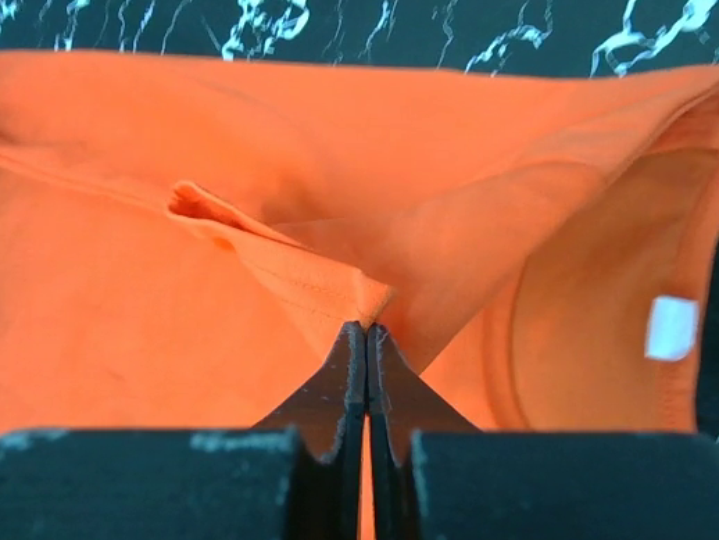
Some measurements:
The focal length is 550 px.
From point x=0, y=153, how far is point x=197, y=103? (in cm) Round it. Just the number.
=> 17
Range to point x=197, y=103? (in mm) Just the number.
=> 335
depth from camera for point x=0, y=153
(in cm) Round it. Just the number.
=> 40
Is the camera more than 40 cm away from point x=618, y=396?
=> no
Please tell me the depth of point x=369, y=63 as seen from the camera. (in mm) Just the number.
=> 306
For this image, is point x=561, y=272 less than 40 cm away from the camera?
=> yes
